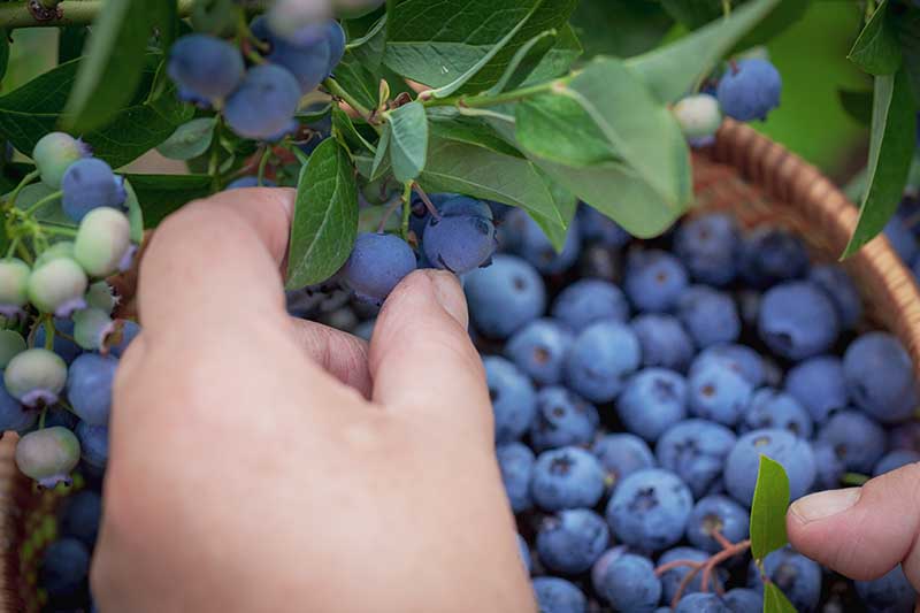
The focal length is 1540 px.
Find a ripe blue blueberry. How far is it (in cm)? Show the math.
Location: (650, 510)
Opposite edges: (615, 534), (684, 484)
Span in the image = √((684 − 615)² + (534 − 484)²) = 85 px
Actual span ≈ 1.6 cm
Depth = focal length × actual span / span in the image = 1540 × 1.6 / 85 = 29.0 cm
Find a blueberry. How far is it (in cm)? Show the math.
Location: (776, 452)
Opposite edges: (725, 470), (813, 456)
Span in the image = √((813 − 725)² + (470 − 456)²) = 89 px
Actual span ≈ 1.7 cm
Depth = focal length × actual span / span in the image = 1540 × 1.7 / 89 = 29.4 cm
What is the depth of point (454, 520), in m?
0.189
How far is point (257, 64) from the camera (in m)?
0.193
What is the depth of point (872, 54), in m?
0.235
